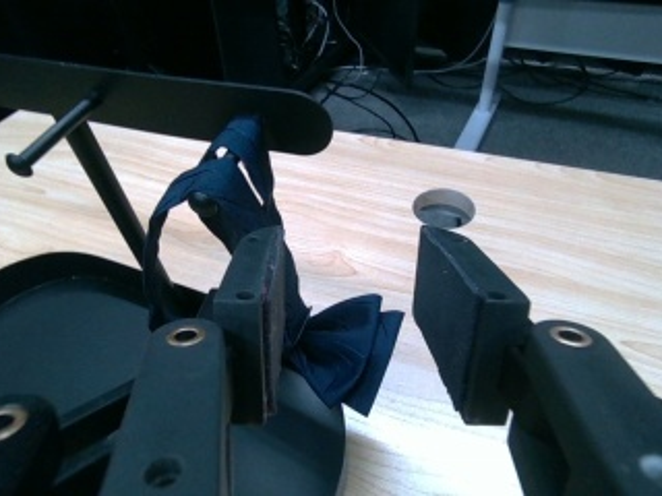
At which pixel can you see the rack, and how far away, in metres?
(135,98), 0.158 metres

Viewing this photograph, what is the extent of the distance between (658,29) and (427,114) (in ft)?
2.257

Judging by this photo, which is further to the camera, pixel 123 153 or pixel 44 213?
pixel 123 153

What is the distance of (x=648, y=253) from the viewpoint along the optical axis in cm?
32.7

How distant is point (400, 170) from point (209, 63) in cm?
126.2

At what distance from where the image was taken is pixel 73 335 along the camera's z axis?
30.8cm

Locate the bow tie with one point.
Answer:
[332, 346]

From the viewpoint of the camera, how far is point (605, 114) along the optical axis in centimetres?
158.2

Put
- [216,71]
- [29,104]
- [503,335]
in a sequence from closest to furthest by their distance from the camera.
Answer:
[503,335] < [29,104] < [216,71]

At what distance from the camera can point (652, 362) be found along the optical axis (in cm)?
27.0

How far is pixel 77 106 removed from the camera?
0.512 feet

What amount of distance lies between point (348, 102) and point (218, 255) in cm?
152.6

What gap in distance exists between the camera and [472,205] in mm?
376

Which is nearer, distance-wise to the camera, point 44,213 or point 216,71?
point 44,213

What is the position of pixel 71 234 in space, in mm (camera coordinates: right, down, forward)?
(-230, -12, 387)

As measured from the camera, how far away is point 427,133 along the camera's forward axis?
5.202 feet

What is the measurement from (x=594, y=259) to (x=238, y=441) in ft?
0.890

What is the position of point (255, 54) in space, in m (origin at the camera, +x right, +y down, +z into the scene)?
(-0.244, -0.624, 1.436)

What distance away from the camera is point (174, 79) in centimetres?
14.8
